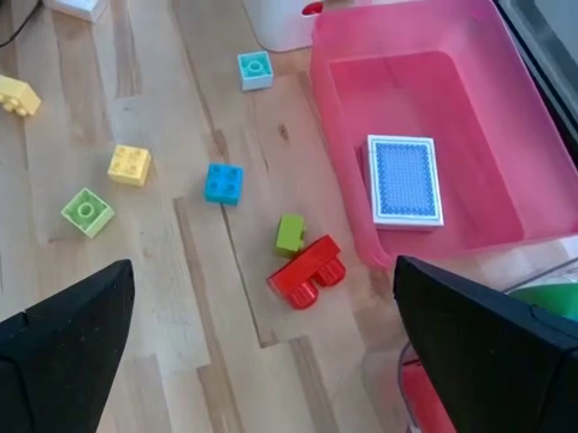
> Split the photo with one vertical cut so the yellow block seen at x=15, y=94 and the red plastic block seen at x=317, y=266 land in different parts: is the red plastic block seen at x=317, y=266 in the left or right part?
Right.
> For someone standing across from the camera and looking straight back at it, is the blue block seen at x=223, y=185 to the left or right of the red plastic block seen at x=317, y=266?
Right.
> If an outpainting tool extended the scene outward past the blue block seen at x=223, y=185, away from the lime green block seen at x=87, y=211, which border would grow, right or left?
Right.
